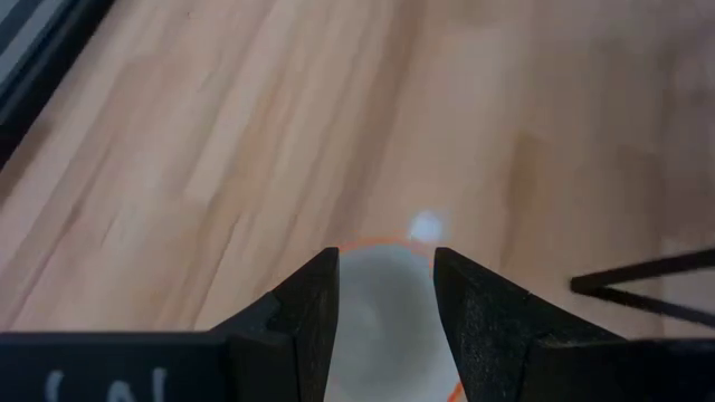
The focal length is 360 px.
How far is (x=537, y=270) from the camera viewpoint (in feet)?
0.953

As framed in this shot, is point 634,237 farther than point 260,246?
Yes

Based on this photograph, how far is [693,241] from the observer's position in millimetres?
312

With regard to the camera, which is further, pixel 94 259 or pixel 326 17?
pixel 326 17

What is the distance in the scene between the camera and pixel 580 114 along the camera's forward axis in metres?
0.343

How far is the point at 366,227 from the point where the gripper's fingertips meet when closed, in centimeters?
17.9

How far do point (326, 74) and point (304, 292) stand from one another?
290 millimetres

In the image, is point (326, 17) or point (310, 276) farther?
point (326, 17)

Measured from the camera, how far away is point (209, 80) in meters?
0.315

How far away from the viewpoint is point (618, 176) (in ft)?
1.068

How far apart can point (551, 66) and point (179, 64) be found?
35.3 centimetres

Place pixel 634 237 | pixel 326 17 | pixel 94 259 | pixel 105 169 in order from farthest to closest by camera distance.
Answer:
pixel 326 17 > pixel 634 237 > pixel 105 169 > pixel 94 259

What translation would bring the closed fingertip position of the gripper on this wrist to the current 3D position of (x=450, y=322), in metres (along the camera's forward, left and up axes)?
(-0.017, -0.013, -0.011)

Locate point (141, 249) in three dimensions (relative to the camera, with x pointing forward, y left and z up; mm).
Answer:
(265, 162, -33)

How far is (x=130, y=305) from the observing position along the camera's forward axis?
253 mm

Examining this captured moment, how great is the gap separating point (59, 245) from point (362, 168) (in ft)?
0.763

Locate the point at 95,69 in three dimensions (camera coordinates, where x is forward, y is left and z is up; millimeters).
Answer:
(307, 227, 116)

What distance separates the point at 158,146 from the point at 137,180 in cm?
3.1

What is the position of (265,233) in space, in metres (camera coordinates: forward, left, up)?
(0.278, 0.073, -0.022)

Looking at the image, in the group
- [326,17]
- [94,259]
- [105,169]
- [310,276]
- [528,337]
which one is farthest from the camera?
[326,17]

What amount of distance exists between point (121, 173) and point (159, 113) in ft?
0.193

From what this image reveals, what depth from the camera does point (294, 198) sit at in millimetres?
290

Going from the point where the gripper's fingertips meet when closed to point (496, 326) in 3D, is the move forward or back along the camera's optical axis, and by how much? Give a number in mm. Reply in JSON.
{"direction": "back", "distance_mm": 41}

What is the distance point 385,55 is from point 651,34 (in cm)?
29.7

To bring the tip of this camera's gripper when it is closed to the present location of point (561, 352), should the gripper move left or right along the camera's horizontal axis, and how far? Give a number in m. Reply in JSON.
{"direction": "right", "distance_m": 0.019}

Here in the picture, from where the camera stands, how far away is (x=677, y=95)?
0.362 m

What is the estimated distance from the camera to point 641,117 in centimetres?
34.9
